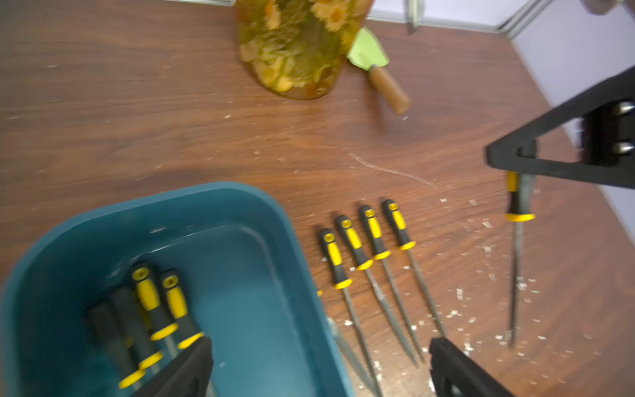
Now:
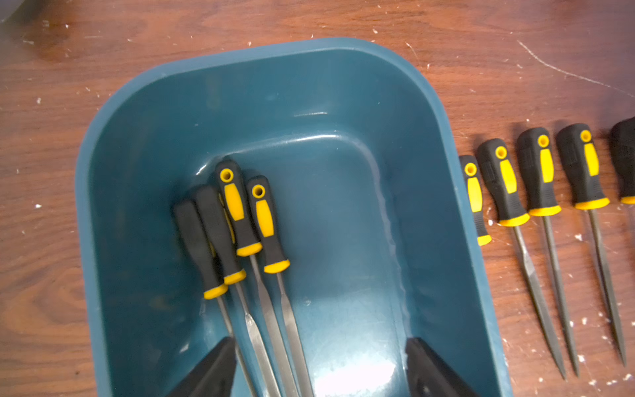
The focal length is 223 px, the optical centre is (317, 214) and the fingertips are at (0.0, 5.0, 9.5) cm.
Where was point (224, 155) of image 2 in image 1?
[138, 256]
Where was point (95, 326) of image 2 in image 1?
out of view
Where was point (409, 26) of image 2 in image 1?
[280, 147]
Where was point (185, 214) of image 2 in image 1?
[100, 315]
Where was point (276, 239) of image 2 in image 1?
[189, 317]
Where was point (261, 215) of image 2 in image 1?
[174, 300]
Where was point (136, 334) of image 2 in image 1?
out of view
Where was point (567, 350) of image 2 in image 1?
[415, 347]
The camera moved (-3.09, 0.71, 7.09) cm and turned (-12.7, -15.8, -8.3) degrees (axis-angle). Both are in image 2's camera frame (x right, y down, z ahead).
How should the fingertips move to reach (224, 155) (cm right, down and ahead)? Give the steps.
Same point in image 1: (138, 256)
Lens distortion: small, but non-square pixels can throw off triangulation
Depth by eye ≈ 16.2 cm
Right of the camera ≈ -6.8 cm
Down from the camera ≈ -4.0 cm
From the fingertips = (right, down, depth) − fingertips = (-6.8, -4.0, 16.2) − (0.0, 5.0, 9.5) = (-6.8, -9.0, 6.7) cm
Is that point where the fingertips would close? no
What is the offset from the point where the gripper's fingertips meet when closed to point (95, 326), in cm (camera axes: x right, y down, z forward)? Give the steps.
Same point in image 1: out of view, so can't triangulate
Depth by eye ≈ 9.3 cm
Right of the camera ≈ -9.4 cm
Down from the camera ≈ 4.4 cm
From the fingertips = (right, down, depth) − fingertips = (-9.4, 4.4, 9.3) − (0.0, 5.0, 9.5) = (-9.4, -0.6, -0.2) cm
Is that point where the fingertips would close? no
